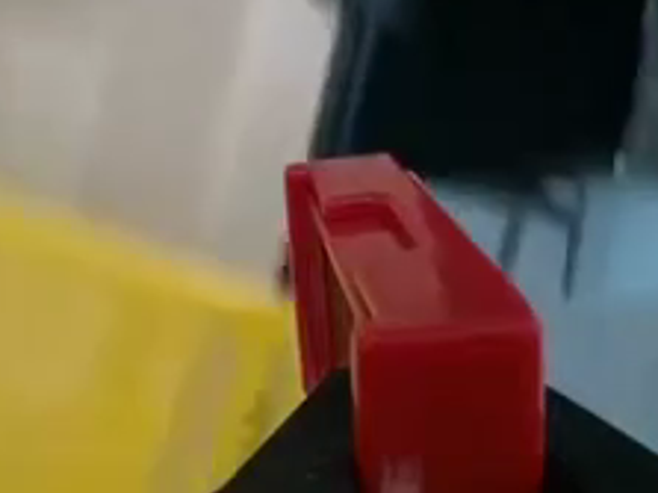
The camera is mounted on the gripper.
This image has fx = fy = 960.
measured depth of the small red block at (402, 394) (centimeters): 7.6
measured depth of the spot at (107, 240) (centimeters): 27.8
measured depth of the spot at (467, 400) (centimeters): 7.7
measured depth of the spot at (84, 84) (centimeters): 25.9
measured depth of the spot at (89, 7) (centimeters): 25.5
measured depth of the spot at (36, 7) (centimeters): 24.3
